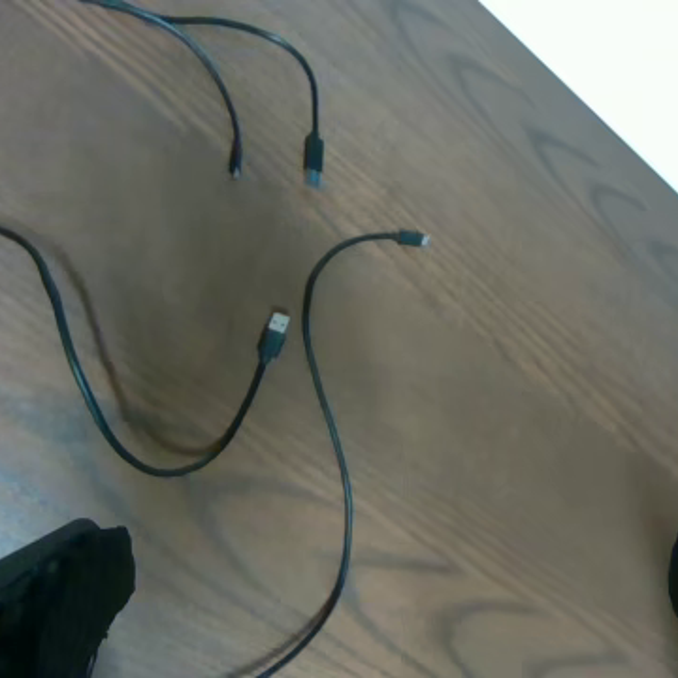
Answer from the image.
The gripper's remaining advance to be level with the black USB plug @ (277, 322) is 32.4 cm.
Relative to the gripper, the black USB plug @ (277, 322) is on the left.
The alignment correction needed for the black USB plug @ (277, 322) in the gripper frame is 9.0 cm to the left and 10.8 cm down.
